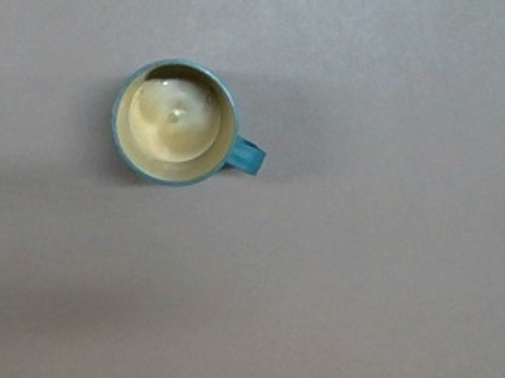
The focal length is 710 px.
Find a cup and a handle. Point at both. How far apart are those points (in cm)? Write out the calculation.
Cup: pixel (175, 116), depth ≈ 55.9 cm
Handle: pixel (245, 156), depth ≈ 54.7 cm
Difference across the image ≈ 6.3 cm
Depth difference = 55.9 - 54.7 = 1.2 cm
Total distance = √(difference across the image² + depth difference²) = √(6.3² + 1.2²) = 6.4 cm
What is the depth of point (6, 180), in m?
0.574
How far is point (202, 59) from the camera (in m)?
0.552
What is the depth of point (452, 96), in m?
0.560
